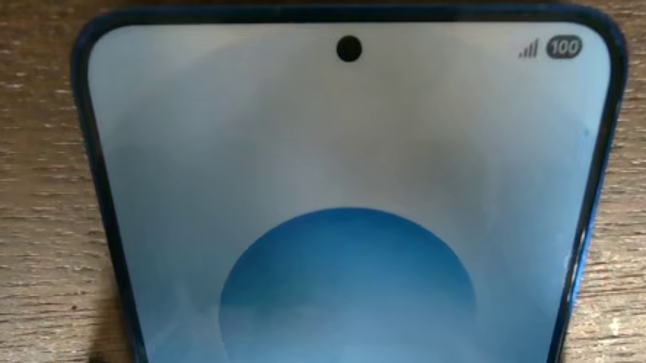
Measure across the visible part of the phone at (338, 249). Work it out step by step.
Actual size ≈ 7.9 cm
Opposite edges: (111, 251), (585, 248)
Apparent size = √((585 - 111)² + (251 - 248)²) = 474 px
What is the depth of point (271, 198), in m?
0.074
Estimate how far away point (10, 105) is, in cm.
7.4
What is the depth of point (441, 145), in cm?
7.1
